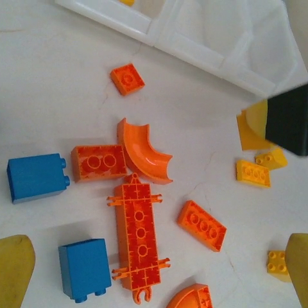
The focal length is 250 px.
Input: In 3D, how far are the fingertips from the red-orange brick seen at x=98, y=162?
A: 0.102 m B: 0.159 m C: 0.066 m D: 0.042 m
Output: B
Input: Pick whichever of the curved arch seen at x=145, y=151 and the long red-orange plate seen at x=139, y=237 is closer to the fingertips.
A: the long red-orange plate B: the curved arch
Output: A
